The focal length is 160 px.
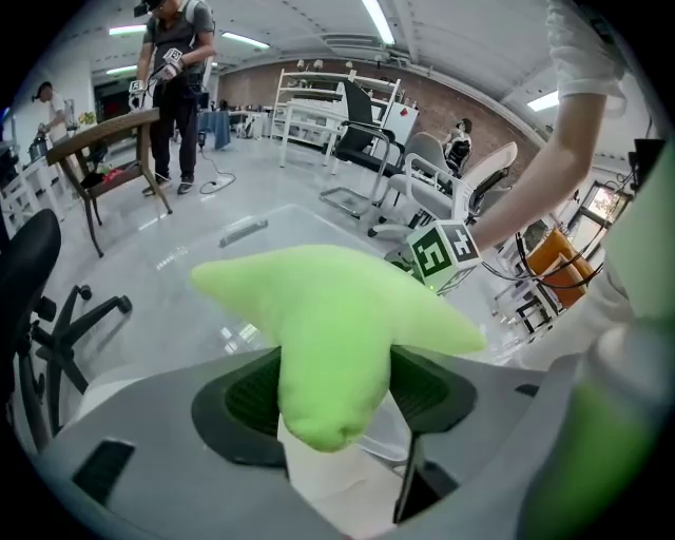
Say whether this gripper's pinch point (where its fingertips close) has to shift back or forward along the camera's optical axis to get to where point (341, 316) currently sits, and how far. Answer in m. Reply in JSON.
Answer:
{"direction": "back", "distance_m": 0.021}

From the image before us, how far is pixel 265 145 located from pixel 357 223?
315.0 centimetres

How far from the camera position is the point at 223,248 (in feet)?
1.27

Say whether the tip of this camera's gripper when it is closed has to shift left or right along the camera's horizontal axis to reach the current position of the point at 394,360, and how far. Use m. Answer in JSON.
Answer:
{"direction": "right", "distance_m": 0.023}

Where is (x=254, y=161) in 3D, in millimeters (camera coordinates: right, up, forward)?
(-1113, 1393, 1728)

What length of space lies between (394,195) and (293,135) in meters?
3.48

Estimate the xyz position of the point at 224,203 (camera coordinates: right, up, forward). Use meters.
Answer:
(-0.826, 0.463, 0.952)

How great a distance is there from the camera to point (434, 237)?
0.18m

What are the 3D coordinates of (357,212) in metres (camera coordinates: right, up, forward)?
(0.143, 0.439, 1.230)

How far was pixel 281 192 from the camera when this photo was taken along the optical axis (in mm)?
1267

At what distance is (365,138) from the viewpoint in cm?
114.7

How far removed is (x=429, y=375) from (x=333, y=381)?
0.150ft

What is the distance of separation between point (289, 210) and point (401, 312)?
54.0 cm

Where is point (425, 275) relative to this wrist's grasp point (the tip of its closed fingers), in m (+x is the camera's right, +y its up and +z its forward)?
(0.111, 0.042, 0.093)

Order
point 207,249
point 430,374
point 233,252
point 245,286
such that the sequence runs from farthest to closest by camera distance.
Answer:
1. point 233,252
2. point 207,249
3. point 245,286
4. point 430,374

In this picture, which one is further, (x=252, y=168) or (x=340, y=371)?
(x=252, y=168)

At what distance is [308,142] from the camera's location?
3323mm

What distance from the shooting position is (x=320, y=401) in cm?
6.5

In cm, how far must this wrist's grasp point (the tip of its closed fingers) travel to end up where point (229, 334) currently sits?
52.7

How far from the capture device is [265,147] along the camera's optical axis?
2.51 m

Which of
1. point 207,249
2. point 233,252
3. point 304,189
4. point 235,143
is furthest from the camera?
point 235,143

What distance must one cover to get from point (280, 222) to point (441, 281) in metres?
0.52

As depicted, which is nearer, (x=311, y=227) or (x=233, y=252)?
(x=233, y=252)

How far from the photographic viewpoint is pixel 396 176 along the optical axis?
84.3 centimetres

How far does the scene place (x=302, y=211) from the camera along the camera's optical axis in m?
0.54

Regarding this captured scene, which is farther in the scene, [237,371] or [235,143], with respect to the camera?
[235,143]

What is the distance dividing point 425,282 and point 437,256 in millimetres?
41
